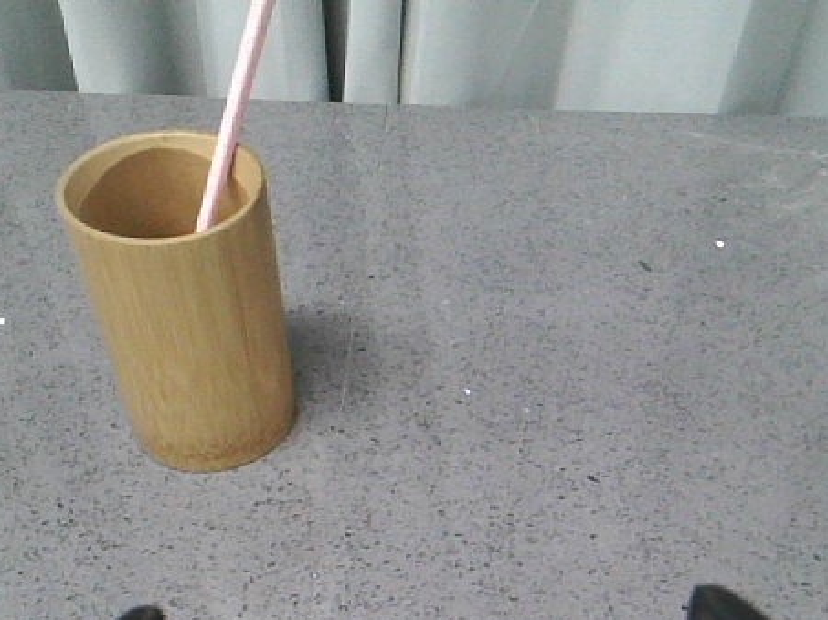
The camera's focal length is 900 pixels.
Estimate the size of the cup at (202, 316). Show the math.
Physical span ≈ 14.6 cm
Opposite edges: (143, 134), (249, 459)
Span in the image = √((249 - 143)² + (459 - 134)²) = 342 px
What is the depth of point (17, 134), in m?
0.63
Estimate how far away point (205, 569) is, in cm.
37.9
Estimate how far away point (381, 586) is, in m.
0.38
